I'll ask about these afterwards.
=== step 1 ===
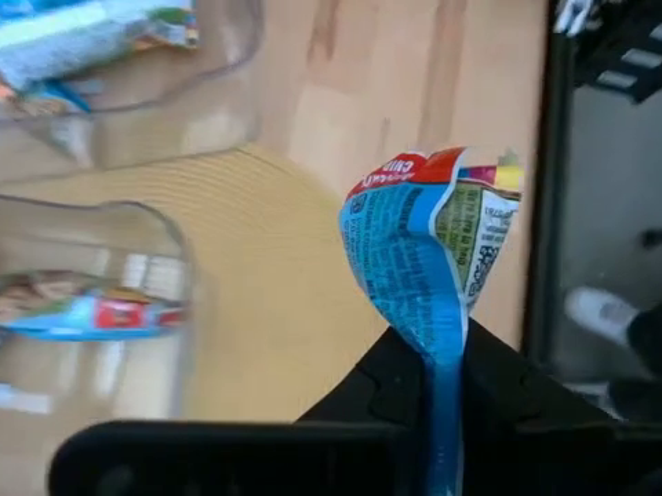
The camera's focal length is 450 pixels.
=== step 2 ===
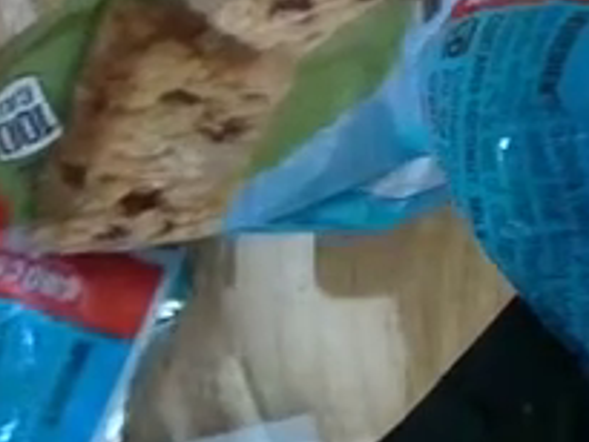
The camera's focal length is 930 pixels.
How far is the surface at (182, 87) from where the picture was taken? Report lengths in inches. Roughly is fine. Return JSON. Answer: {"value_in": 5}
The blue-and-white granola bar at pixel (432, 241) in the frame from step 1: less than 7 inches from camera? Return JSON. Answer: {"value": true}
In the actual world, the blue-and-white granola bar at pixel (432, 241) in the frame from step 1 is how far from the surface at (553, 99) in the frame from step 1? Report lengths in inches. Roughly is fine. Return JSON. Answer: {"value_in": 13}
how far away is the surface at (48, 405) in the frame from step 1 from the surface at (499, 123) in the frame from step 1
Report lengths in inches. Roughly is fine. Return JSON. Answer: {"value_in": 15}
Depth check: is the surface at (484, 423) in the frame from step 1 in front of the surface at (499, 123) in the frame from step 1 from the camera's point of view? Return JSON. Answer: {"value": true}
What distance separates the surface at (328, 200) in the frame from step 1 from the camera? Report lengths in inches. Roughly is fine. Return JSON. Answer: {"value_in": 13}
